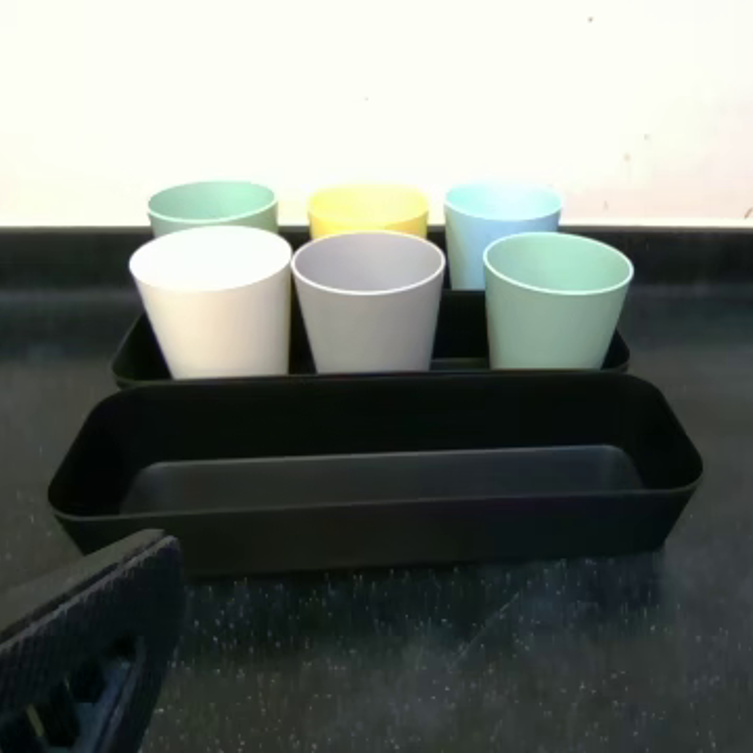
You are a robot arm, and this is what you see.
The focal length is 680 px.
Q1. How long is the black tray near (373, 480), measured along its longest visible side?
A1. 25.8 centimeters.

